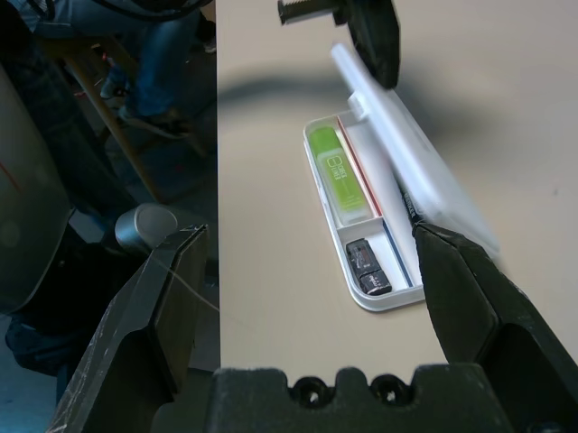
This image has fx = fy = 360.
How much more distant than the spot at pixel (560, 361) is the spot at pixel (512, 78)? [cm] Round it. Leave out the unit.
27
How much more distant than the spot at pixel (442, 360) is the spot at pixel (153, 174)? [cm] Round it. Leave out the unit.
141
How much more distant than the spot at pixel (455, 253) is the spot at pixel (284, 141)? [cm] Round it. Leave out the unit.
26
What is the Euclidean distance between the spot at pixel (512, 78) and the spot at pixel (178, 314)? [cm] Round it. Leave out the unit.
39
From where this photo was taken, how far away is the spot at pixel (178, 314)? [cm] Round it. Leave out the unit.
9
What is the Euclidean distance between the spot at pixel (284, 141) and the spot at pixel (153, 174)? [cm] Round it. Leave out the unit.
139
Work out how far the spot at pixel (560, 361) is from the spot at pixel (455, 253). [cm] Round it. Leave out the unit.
3
